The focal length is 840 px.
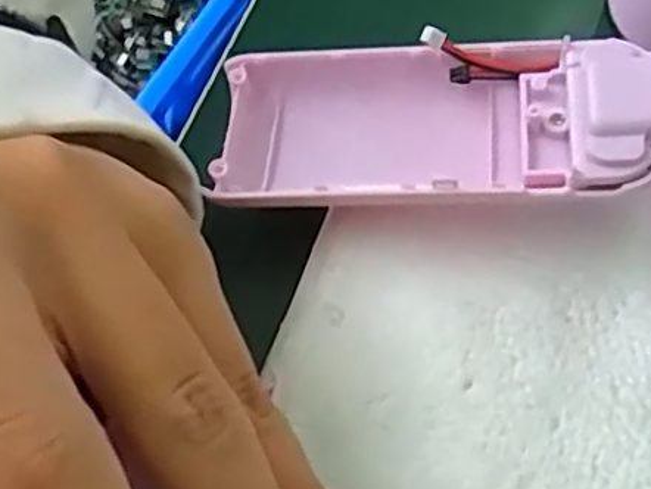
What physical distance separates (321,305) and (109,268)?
0.227 ft

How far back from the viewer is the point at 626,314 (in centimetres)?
19.2

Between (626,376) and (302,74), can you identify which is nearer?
(626,376)

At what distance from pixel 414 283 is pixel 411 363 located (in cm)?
2.0

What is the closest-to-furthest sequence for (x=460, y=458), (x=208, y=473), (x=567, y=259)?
1. (x=208, y=473)
2. (x=460, y=458)
3. (x=567, y=259)

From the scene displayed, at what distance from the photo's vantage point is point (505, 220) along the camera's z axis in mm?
202

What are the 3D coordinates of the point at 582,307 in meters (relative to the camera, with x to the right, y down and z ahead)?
(0.060, 0.015, 0.192)

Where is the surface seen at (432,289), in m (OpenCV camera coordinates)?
(0.025, 0.010, 0.196)

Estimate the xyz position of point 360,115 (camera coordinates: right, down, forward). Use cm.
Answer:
(0.9, -3.3, 21.5)

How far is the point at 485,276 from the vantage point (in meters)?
0.197

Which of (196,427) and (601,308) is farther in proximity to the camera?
(601,308)

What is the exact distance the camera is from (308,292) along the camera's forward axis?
0.200m

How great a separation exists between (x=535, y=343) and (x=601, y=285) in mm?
23

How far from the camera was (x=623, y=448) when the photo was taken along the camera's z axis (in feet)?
0.575

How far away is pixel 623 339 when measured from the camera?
0.189 metres

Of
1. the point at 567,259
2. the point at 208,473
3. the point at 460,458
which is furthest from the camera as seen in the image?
the point at 567,259

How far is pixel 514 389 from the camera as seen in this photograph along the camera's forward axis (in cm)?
18.3

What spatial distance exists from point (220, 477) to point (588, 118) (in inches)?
4.21

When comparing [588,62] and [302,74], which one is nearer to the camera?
[588,62]

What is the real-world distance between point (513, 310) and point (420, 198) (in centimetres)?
3.4

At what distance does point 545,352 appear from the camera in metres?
0.187

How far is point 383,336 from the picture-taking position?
191 mm

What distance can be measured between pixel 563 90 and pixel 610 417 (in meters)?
0.078
